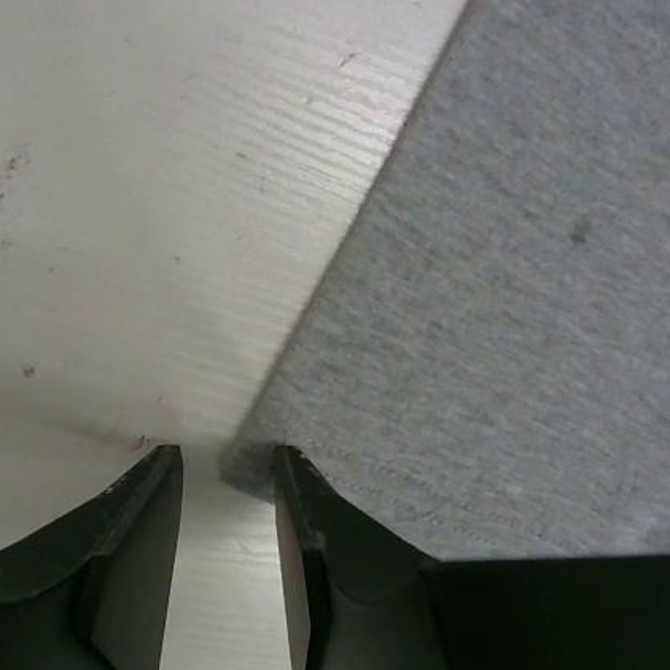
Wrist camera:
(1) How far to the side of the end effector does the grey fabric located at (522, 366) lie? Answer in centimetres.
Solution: right 7.9 centimetres
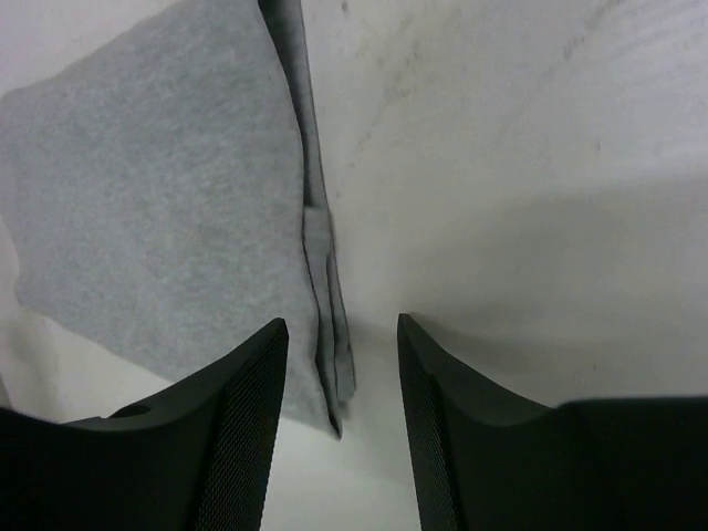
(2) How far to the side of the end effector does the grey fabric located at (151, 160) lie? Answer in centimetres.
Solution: left 10.2 centimetres
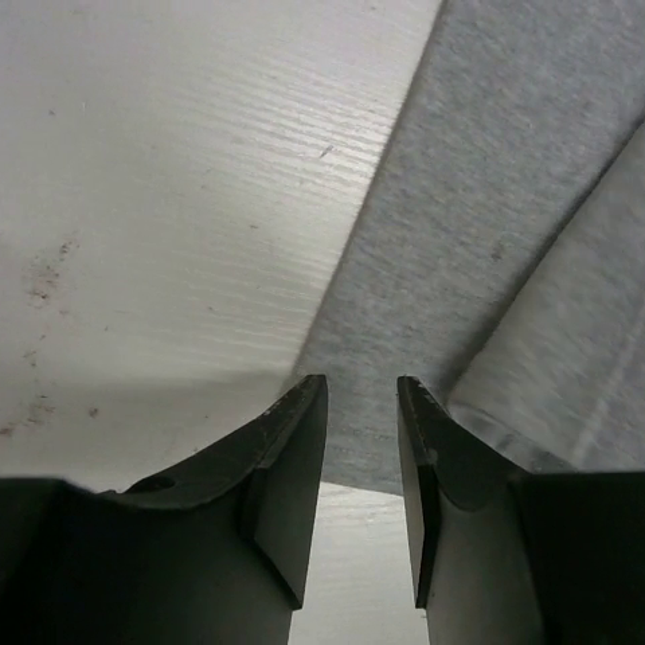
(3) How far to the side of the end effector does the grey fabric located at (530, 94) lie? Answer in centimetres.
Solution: right 6.0 centimetres
